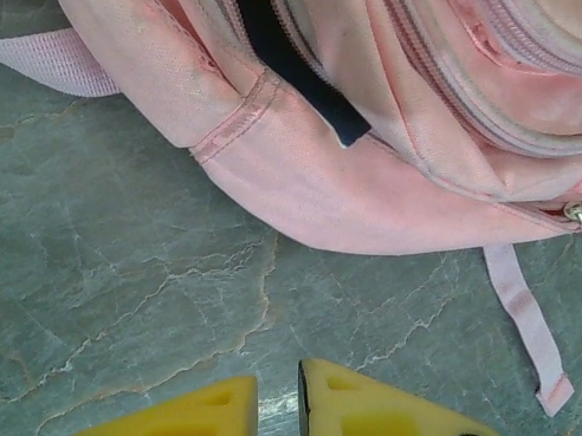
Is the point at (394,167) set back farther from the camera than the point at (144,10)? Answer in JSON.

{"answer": true}

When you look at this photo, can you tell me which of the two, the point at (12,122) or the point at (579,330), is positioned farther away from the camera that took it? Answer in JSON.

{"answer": "point at (579,330)"}

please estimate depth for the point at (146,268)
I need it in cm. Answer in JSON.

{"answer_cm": 18.1}

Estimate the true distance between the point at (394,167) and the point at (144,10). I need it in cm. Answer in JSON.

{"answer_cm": 9.7}

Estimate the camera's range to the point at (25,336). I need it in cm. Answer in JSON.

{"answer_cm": 16.0}

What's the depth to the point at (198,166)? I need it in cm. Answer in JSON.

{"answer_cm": 19.3}

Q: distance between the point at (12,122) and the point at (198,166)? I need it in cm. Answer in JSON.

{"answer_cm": 7.0}

